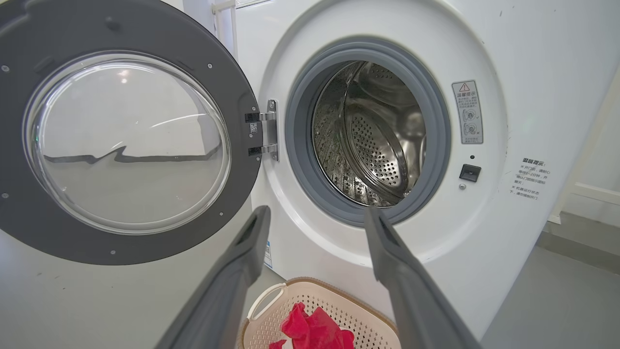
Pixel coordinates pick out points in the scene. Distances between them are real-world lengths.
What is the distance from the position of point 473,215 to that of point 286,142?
374 mm

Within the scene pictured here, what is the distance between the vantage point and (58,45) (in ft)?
0.97

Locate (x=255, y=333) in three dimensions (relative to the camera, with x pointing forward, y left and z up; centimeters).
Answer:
(46.3, 10.3, -31.4)

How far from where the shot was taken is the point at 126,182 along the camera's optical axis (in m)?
0.38

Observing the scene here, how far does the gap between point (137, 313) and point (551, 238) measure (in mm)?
1353

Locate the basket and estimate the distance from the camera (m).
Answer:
[271,300], 0.516 m

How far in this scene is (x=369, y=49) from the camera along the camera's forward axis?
0.36m

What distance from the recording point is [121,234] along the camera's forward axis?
0.41 m

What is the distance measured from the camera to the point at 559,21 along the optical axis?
0.714 ft

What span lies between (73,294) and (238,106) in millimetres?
748

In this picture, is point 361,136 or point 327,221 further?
point 361,136

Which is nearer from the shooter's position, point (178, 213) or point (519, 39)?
point (519, 39)

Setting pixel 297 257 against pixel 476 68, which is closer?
pixel 476 68

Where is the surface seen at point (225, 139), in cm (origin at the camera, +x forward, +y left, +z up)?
(47.5, 16.4, 6.8)

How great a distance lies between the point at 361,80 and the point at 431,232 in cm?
47.2

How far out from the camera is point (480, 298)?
13.56 inches

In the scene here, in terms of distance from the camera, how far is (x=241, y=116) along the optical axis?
1.599 ft

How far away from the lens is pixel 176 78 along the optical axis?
0.38 meters

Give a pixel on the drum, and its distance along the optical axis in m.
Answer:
(377, 145), 0.755 m
